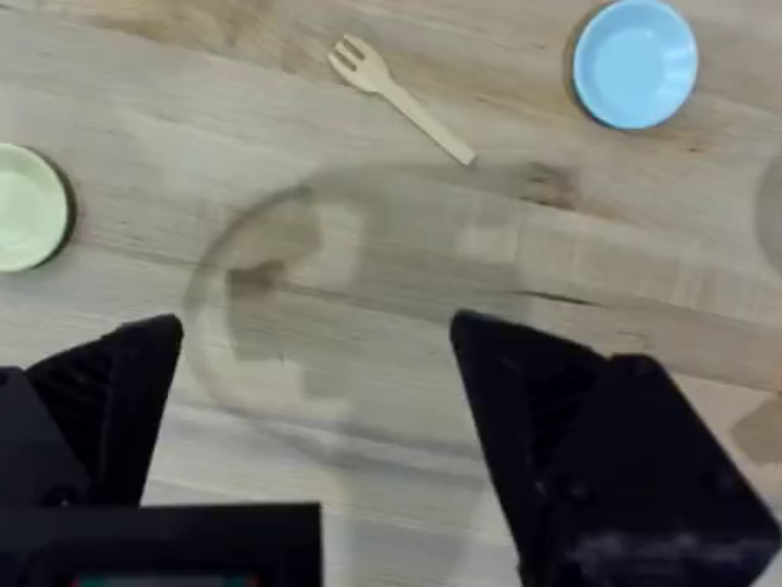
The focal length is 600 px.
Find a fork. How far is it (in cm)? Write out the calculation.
Pixel: (357, 62)
Endpoints: (337, 42), (442, 147)
Apparent span = sqrt((442 - 337)^2 + (147 - 42)^2) = 148 px
Physical span ≈ 9.4 cm
Depth = focal length * physical span / apparent span = 600 * 9.4 / 148 = 38.1 cm
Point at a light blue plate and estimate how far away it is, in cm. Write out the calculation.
Pixel: (636, 59)
Endpoints: (574, 64), (698, 64)
Apparent span = 698 - 574 = 124 px
Physical span ≈ 8.0 cm
Depth = focal length * physical span / apparent span = 600 * 8.0 / 124 = 38.7 cm
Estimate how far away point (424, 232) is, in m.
0.40
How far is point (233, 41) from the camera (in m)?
0.37
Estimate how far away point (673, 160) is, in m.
0.40
